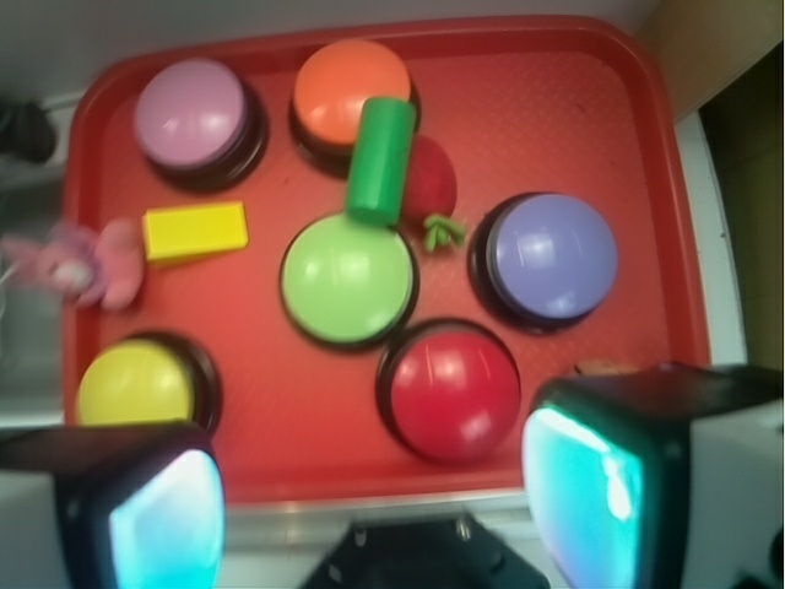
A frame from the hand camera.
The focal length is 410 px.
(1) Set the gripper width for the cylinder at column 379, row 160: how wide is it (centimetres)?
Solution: approx. 2.8 centimetres
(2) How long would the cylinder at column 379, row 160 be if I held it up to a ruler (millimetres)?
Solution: approx. 67 millimetres
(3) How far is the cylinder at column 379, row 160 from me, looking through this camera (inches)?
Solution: approx. 8.0 inches
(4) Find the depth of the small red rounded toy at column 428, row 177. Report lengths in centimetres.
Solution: approx. 22.0 centimetres
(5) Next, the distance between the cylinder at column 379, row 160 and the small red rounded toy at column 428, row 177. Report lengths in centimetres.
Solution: approx. 3.2 centimetres
